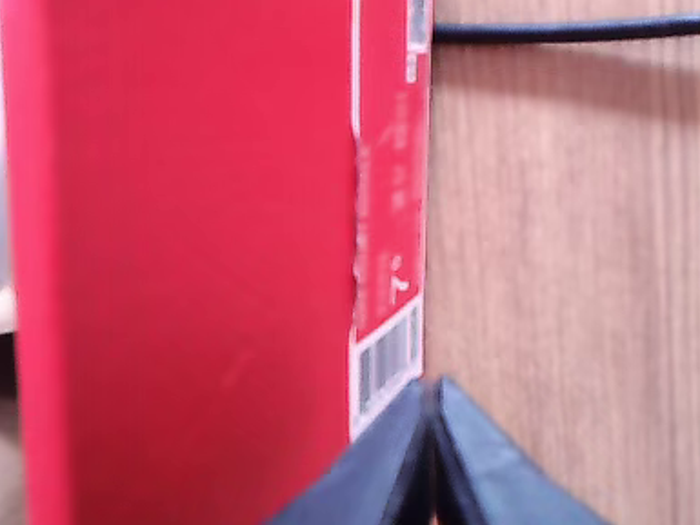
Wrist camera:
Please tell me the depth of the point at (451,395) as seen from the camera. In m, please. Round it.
The depth is 0.12 m.

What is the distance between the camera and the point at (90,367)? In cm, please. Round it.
Somewhere near 9 cm.

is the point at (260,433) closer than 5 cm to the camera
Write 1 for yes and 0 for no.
0

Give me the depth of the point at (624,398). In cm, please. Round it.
18 cm.

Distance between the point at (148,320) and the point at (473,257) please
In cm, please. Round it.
11 cm

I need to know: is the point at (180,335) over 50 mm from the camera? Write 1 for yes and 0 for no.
1

